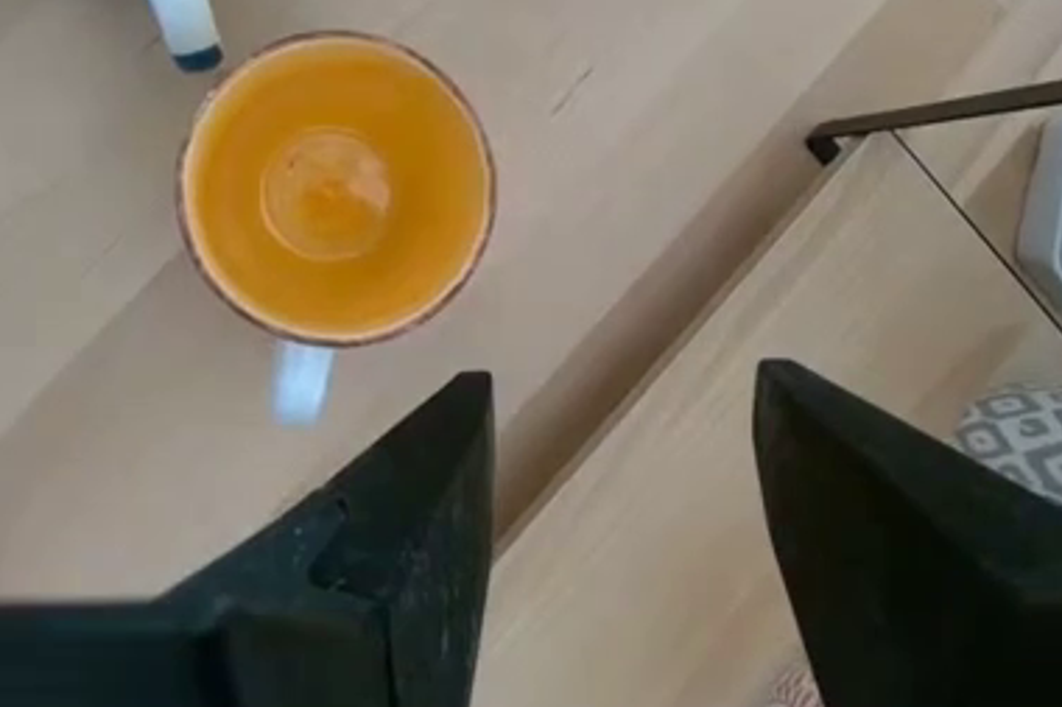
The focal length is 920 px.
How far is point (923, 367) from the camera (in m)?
0.373
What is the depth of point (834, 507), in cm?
8.3
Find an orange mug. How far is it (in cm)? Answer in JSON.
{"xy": [339, 180], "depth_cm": 33.4}
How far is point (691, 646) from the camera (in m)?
0.356
